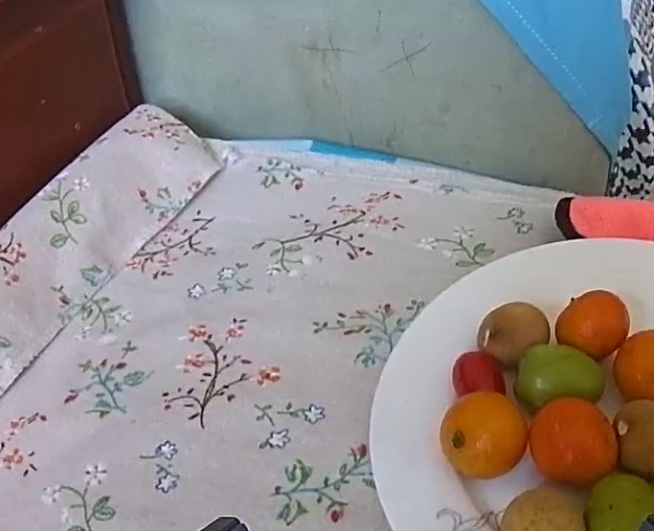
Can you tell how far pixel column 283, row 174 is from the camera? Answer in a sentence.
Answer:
The distance between the lens and pixel column 283, row 174 is 43.7 centimeters.
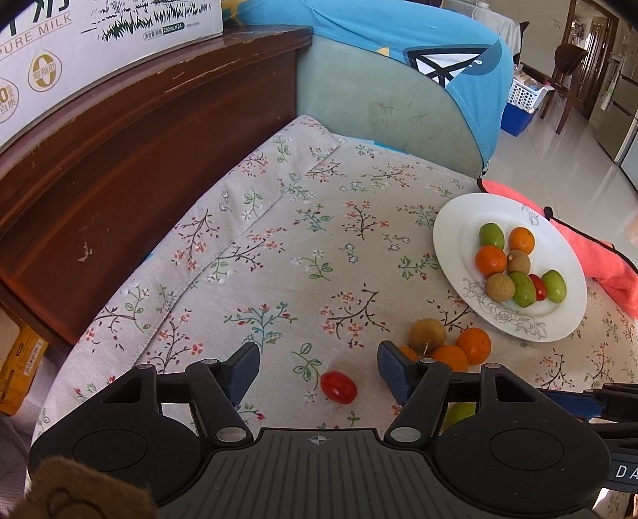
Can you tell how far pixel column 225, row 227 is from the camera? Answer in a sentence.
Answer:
The distance between the lens and pixel column 225, row 227 is 28.6 centimeters.
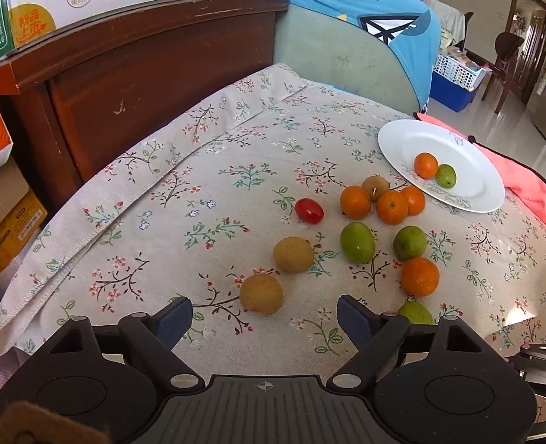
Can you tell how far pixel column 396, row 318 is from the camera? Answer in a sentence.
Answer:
The distance between the lens and pixel column 396, row 318 is 9.7 centimeters.
